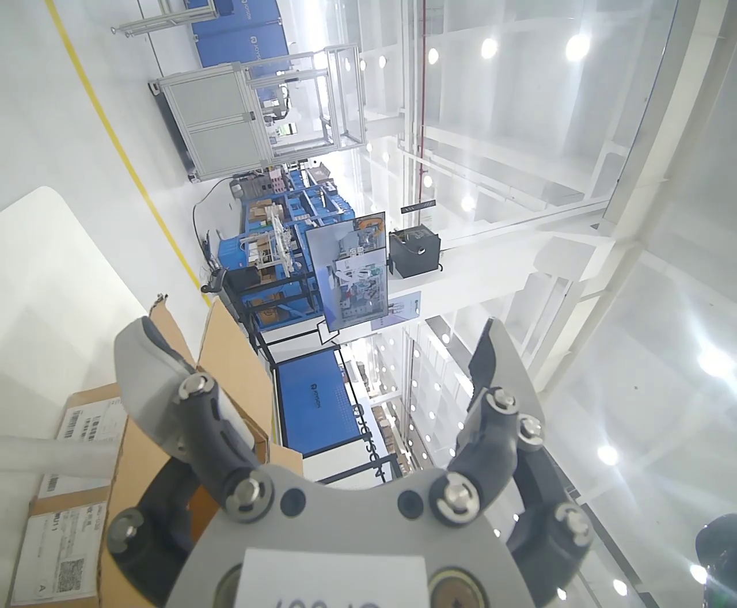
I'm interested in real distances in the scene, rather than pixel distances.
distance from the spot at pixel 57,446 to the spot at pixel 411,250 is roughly 2.85 m
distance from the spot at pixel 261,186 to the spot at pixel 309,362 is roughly 3.24 m
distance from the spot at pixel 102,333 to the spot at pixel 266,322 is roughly 2.71 m
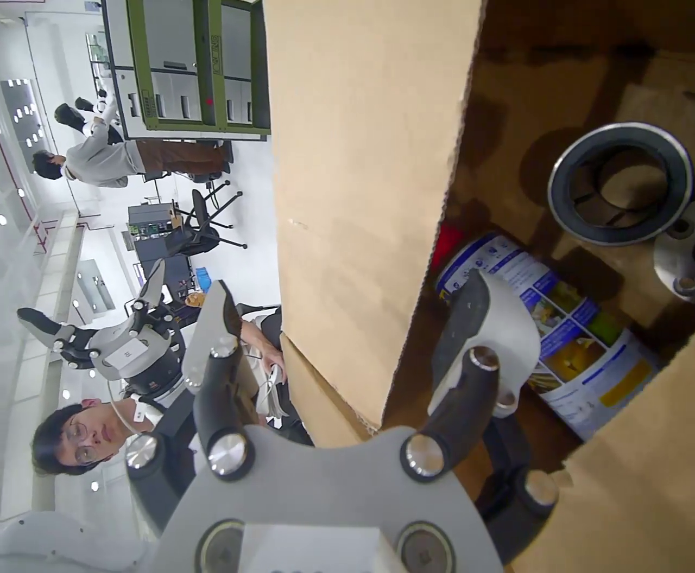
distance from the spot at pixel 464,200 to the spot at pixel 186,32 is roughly 1.78 m
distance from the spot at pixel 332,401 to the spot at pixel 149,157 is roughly 2.76 m
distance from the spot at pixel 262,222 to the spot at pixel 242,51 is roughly 1.33 m
